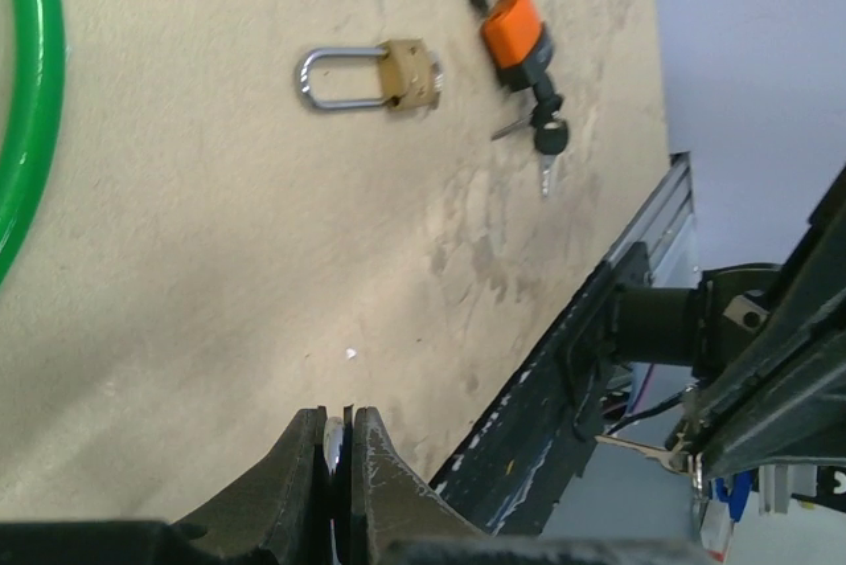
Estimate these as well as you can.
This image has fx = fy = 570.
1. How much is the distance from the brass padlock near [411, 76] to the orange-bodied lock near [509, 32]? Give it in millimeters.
Close to 94 mm.
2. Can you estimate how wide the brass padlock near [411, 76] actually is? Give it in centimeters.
Maybe 2.6 cm.
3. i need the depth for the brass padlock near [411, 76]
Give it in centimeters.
Somewhere near 25.8 cm.
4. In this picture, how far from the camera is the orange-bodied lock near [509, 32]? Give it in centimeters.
Roughly 31.4 cm from the viewpoint.
